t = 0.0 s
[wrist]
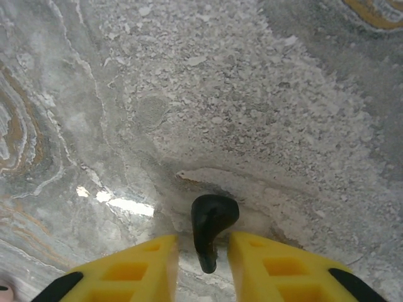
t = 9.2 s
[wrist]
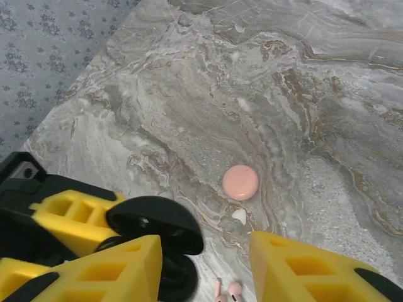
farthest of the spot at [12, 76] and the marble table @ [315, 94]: the spot at [12, 76]
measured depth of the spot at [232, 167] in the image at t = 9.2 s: 34.6 cm
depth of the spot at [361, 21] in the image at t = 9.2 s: 39.1 cm
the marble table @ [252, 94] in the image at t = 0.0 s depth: 8.0 cm
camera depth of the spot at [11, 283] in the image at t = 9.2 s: 10.5 cm
